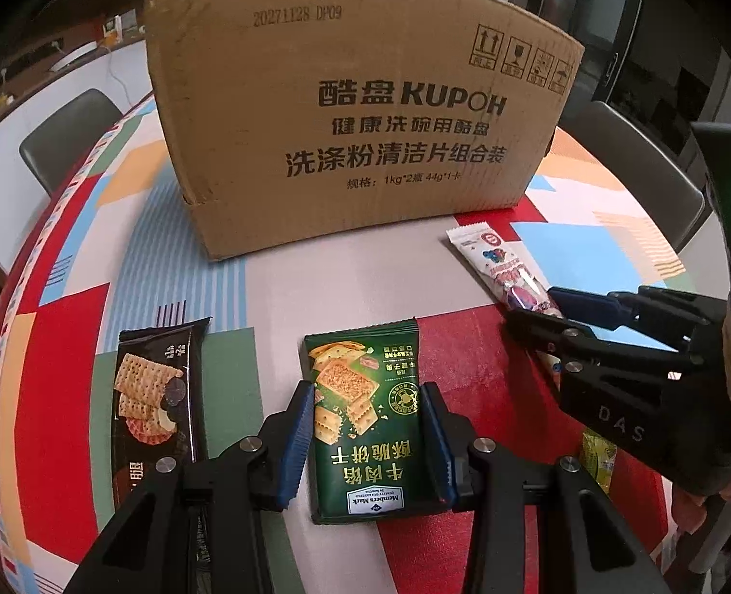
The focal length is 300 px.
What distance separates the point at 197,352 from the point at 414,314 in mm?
111

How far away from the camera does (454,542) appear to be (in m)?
0.091

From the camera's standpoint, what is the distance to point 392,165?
14.8cm

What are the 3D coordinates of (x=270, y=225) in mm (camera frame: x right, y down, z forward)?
(-52, -39, 153)

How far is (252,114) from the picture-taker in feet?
0.324

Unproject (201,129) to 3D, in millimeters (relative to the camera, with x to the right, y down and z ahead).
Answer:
(-67, -70, 94)

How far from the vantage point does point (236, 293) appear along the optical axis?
0.154 metres

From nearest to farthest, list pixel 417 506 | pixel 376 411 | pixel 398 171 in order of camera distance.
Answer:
pixel 417 506
pixel 376 411
pixel 398 171

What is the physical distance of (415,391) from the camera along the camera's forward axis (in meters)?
0.117

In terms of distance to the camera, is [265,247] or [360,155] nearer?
[360,155]

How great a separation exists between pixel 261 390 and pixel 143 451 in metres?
0.065

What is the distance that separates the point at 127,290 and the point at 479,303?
8.77 inches

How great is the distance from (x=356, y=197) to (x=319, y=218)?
0.024 meters

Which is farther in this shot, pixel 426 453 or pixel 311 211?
pixel 311 211

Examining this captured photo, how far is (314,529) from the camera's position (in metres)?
0.093

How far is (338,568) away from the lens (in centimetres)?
8.3

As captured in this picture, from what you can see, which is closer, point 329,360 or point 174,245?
point 329,360

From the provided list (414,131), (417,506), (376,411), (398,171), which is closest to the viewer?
(417,506)

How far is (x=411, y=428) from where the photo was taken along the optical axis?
0.351 ft

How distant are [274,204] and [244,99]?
60 millimetres

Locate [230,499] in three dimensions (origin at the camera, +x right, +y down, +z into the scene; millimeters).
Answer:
(-32, 47, 52)

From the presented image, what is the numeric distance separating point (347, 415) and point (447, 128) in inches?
5.84

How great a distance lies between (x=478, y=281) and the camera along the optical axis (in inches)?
6.80
